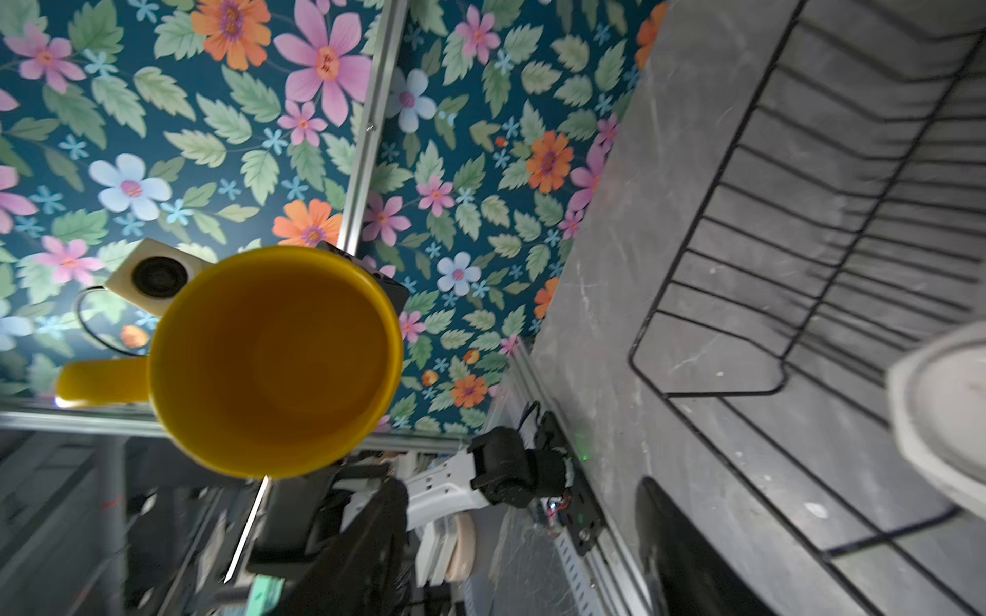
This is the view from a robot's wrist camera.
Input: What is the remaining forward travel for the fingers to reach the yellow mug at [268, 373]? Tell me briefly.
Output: It's 6.5 cm.
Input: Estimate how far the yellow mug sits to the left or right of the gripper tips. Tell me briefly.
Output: Best guess: 11.1 cm to the left.
